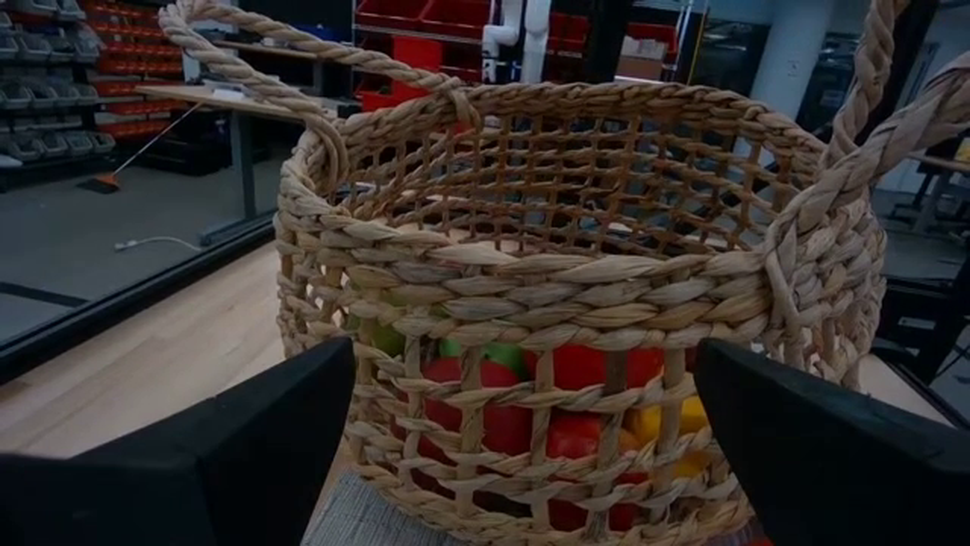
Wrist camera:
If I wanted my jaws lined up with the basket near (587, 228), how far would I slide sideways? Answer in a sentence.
Relative to the jaws, the side-to-side position of the basket near (587, 228) is 69 mm right.
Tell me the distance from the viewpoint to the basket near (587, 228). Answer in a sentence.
The scene depth at the basket near (587, 228) is 404 mm.
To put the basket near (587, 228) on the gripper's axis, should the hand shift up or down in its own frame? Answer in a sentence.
In gripper coordinates, the vertical direction toward the basket near (587, 228) is down.
